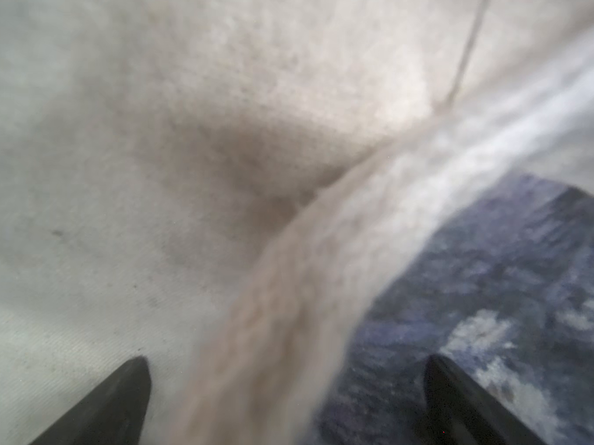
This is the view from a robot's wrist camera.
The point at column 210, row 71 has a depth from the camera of 6.2 centimeters.
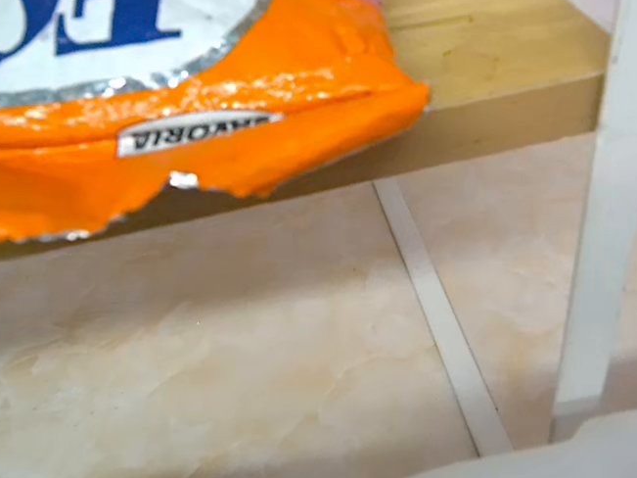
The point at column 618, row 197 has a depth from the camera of 11.7 centimeters.
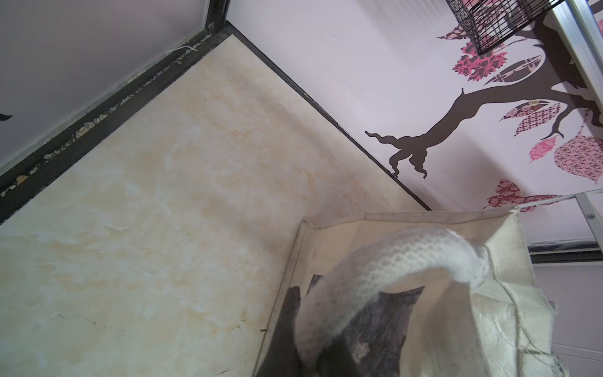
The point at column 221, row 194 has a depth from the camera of 35.6 centimeters.
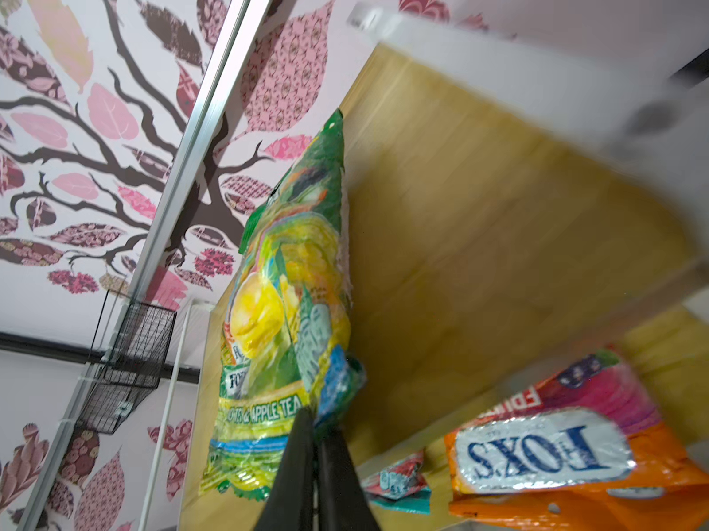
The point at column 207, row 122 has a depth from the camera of 31.6 centimeters.
